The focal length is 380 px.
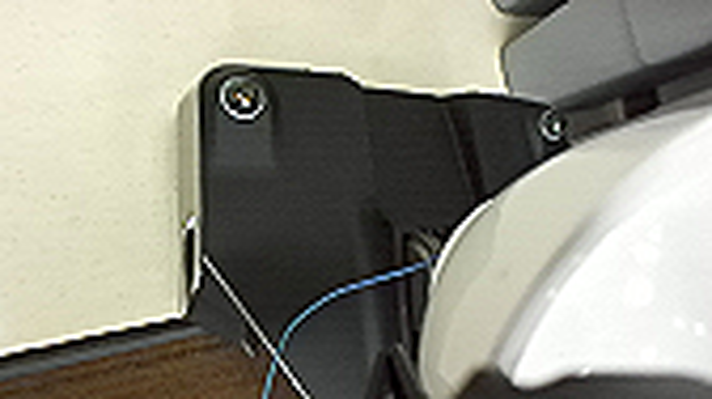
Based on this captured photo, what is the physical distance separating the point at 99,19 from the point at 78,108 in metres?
0.169

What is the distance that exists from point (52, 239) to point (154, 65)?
344 millimetres

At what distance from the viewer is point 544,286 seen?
0.157m

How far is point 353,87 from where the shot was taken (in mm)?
544

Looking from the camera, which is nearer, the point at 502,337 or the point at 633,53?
the point at 502,337

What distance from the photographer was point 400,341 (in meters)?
0.432

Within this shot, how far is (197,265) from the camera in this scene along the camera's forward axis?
1.383ft

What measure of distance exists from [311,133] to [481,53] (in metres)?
0.633

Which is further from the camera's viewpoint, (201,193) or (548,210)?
(201,193)

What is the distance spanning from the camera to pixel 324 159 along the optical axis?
19.70 inches

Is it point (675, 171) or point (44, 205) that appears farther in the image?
point (44, 205)

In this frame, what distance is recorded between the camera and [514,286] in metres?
0.166

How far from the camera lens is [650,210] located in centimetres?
16.8

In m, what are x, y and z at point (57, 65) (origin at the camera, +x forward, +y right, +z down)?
(0.665, -0.518, -0.232)

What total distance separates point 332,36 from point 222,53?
234mm

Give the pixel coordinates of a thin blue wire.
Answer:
(324,303)

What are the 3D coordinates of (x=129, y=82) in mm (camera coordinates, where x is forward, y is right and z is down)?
(688, -406, -209)

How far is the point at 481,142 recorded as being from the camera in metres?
0.624
